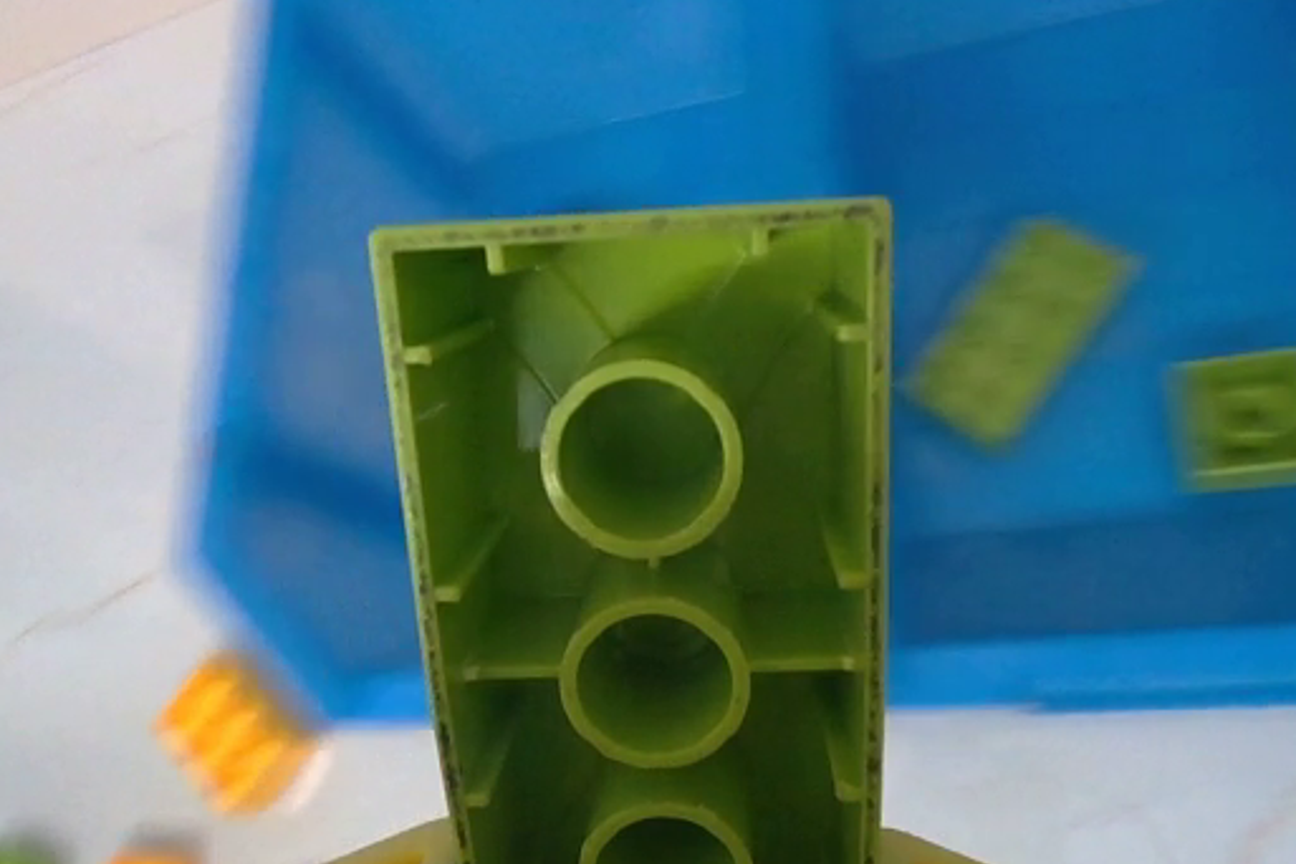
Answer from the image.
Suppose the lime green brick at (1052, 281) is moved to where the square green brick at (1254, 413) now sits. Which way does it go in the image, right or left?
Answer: right
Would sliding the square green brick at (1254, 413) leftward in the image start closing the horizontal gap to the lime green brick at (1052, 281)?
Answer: yes
